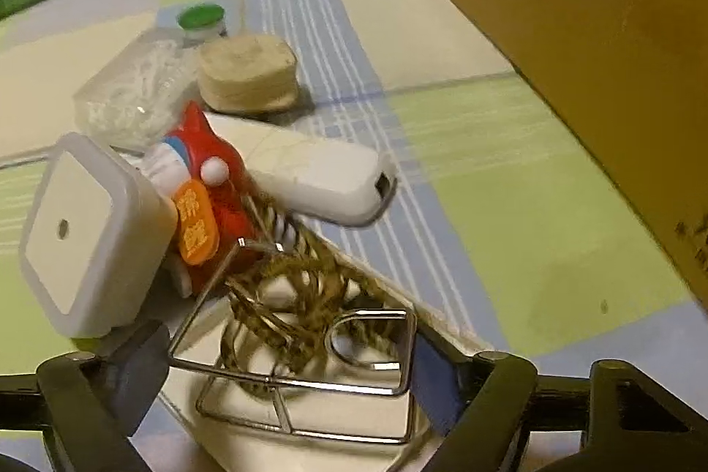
Operator: Suppose wrapping paper unrolled sideways across the frame reached the round cork-lidded jar first and the white square night light second. Which edge, left or right, did it start at? Format: JSON
Robot: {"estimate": "right"}
Operator: Ranking the objects by how close they appear to the image's bottom edge, closest first, does the round cork-lidded jar rank above the white remote-like bar? Format: JSON
Robot: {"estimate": "no"}
Operator: Wiping the photo from its left edge toward its right edge, which gets reached sooner, the white square night light or the round cork-lidded jar? Format: JSON
Robot: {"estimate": "the white square night light"}
